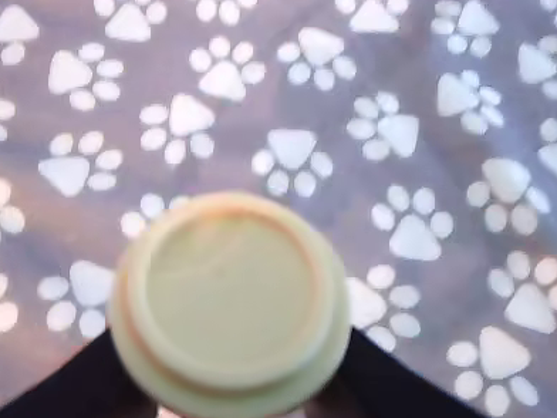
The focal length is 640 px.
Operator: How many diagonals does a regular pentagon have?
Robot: Five diagonals
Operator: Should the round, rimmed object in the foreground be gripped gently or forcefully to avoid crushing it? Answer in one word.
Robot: Gently
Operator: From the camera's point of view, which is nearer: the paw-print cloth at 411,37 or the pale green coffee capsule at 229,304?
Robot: the pale green coffee capsule
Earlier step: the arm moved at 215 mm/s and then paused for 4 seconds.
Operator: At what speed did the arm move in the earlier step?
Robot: 215 mm/s
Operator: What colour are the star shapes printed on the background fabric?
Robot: The printed shapes are paw prints rather than stars, and they are white.
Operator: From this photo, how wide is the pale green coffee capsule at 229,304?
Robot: 32mm
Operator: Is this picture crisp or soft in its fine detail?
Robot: It is soft and somewhat blurry, with little fine detail.
